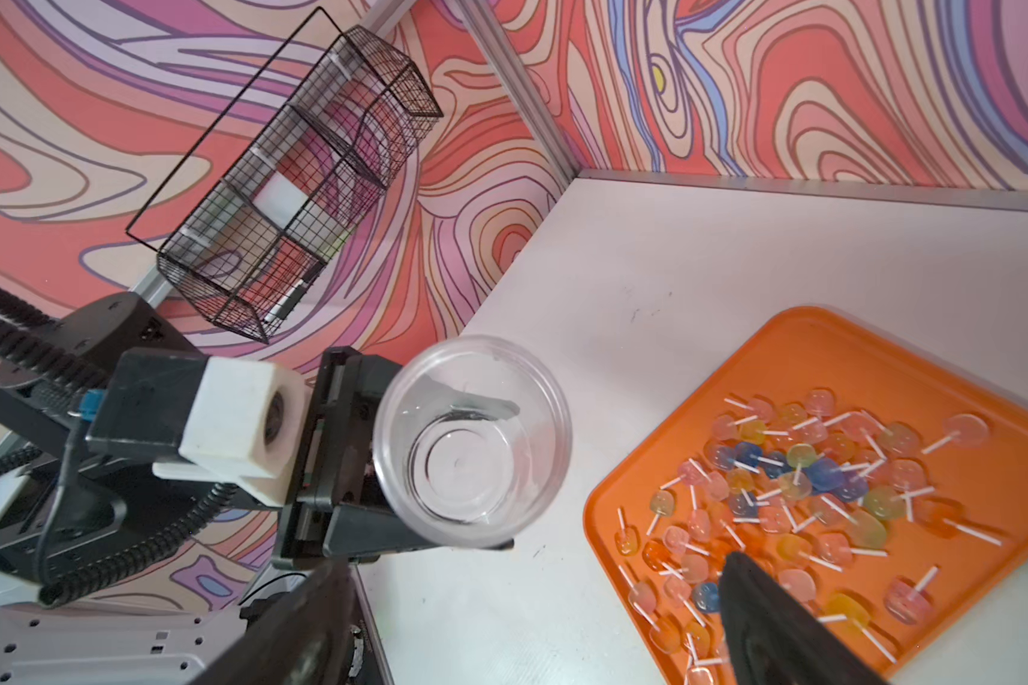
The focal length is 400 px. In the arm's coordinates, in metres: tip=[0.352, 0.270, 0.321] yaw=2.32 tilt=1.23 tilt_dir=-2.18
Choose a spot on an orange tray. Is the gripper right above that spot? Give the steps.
Orange tray: at (892, 385)
Spot straight below the gripper: (755, 673)
Error right in the picture ≈ 0.162 m
Error up in the picture ≈ 0.171 m
Picture right, in the arm's axes = (cos(yaw), sin(yaw)) = (cos(2.32), sin(2.32)) = (-0.681, 0.732)
Picture up, in the arm's axes = (-sin(yaw), cos(yaw)) = (-0.732, -0.681)
Move = error right × picture right + error up × picture up = 0.162 × (-0.681, 0.732) + 0.171 × (-0.732, -0.681) = (-0.235, 0.002) m
Target = tip + move = (0.352, 0.270) + (-0.235, 0.002) = (0.117, 0.272) m
Length of the move = √((-0.235)² + 0.002²) = 0.235 m
Lined up (within 0.02 m)? 0.235 ≥ 0.02, so no
